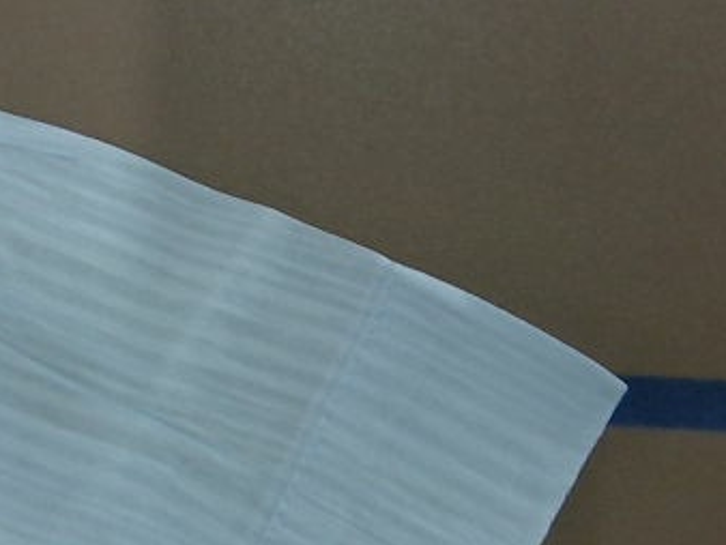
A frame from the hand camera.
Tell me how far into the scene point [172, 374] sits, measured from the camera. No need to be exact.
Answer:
Approx. 19 cm
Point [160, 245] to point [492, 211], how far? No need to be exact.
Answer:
Approx. 7 cm
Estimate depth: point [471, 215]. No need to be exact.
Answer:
Approx. 20 cm
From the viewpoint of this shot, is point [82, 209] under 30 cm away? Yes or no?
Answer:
Yes
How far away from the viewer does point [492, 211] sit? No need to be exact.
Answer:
Approx. 20 cm
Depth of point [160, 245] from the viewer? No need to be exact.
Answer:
Approx. 20 cm
